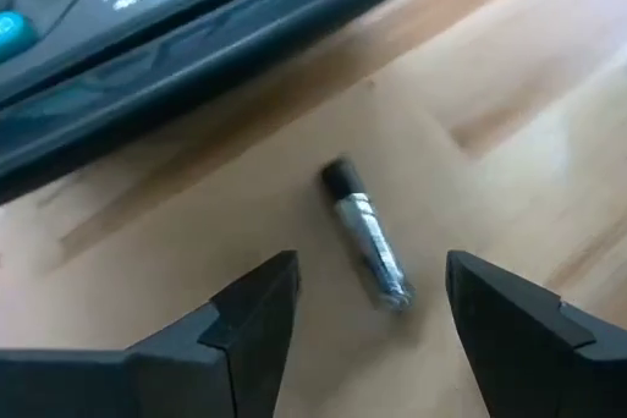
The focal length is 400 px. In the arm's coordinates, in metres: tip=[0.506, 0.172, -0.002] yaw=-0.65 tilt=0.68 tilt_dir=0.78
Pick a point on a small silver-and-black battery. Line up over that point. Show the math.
Small silver-and-black battery: pixel (366, 234)
Going straight down, the gripper lands at: (378, 270)
Error right in the image ≈ -0.003 m
Error up in the image ≈ 0.010 m
Image right, in the arm's axes = (cos(yaw), sin(yaw)) = (cos(-0.65), sin(-0.65)) = (0.796, -0.605)
Image up, in the arm's axes = (-sin(yaw), cos(yaw)) = (0.605, 0.796)
Move = error right × image right + error up × image up = -0.003 × (0.796, -0.605) + 0.010 × (0.605, 0.796) = (0.004, 0.010) m
Target = tip + move = (0.506, 0.172) + (0.004, 0.010) = (0.510, 0.182) m
Distance to move = √(0.004² + 0.010²) = 0.011 m
Lined up before moving (within 0.02 m)? 0.011 < 0.02, so yes
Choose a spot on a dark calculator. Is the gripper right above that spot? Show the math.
Dark calculator: pixel (131, 53)
Going straight down, the gripper lands at: (378, 270)
Error right in the image ≈ -0.060 m
Error up in the image ≈ 0.042 m
Image right, in the arm's axes = (cos(yaw), sin(yaw)) = (cos(-0.65), sin(-0.65)) = (0.796, -0.605)
Image up, in the arm's axes = (-sin(yaw), cos(yaw)) = (0.605, 0.796)
Move = error right × image right + error up × image up = -0.060 × (0.796, -0.605) + 0.042 × (0.605, 0.796) = (-0.022, 0.070) m
Target = tip + move = (0.506, 0.172) + (-0.022, 0.070) = (0.484, 0.242) m
Distance to move = √((-0.022)² + 0.070²) = 0.073 m
Lined up (within 0.02 m)? 0.073 ≥ 0.02, so no
